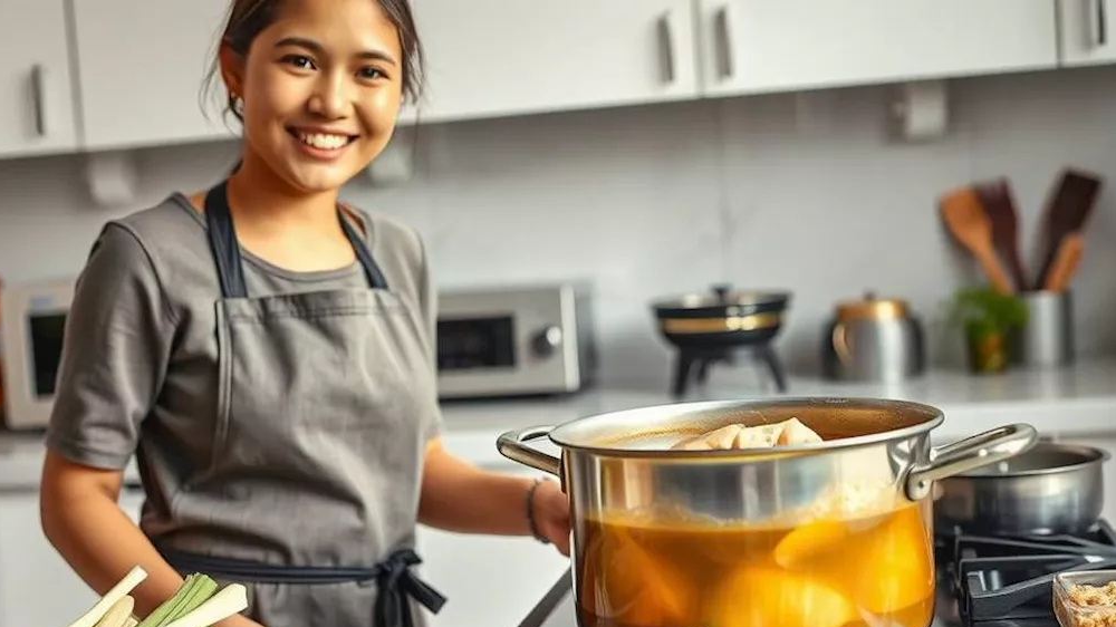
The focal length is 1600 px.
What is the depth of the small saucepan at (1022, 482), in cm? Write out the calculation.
Opposite edges: (938, 487), (1104, 488)
Actual size ≈ 14.0 cm
Size in pixels = √((1104 - 938)² + (488 - 487)²) = 166 px
Distance = focal length · actual size / size in pixels = 1600 · 14.0 / 166 = 134.9 cm
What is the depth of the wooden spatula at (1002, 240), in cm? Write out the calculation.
Opposite edges: (989, 181), (1028, 289)
Actual size ≈ 21.0 cm
Size in pixels = √((1028 - 989)² + (289 - 181)²) = 115 px
Distance = focal length · actual size / size in pixels = 1600 · 21.0 / 115 = 292.2 cm
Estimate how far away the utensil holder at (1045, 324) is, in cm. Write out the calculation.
Opposite edges: (1045, 290), (1045, 369)
Actual size ≈ 13.9 cm
Size in pixels = 369 - 290 = 79 px
Distance = focal length · actual size / size in pixels = 1600 · 13.9 / 79 = 281.5 cm
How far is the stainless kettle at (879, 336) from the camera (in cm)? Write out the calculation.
Opposite edges: (823, 336), (924, 337)
Actual size ≈ 17.4 cm
Size in pixels = √((924 - 823)² + (337 - 336)²) = 101 px
Distance = focal length · actual size / size in pixels = 1600 · 17.4 / 101 = 275.6 cm
